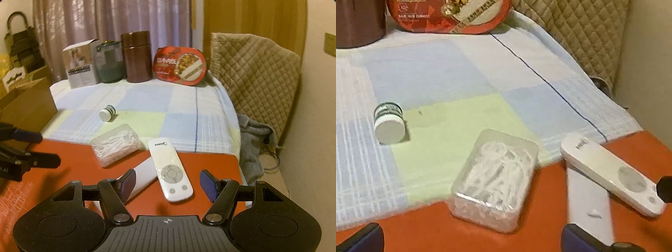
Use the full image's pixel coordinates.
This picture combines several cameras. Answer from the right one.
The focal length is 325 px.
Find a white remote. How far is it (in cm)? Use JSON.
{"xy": [611, 172], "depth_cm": 27.9}
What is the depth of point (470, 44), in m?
0.503
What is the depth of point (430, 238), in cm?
24.6
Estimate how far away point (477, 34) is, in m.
0.537
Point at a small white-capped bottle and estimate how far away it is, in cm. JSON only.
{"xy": [390, 124], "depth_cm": 31.0}
